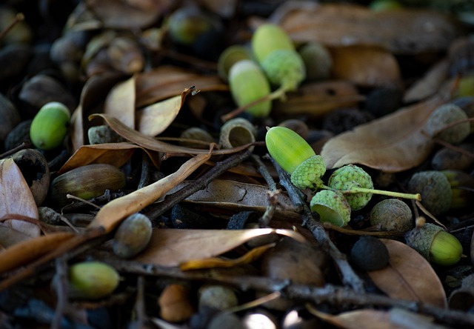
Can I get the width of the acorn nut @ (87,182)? about 1.0 centimeters
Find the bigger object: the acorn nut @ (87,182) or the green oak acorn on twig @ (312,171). the green oak acorn on twig
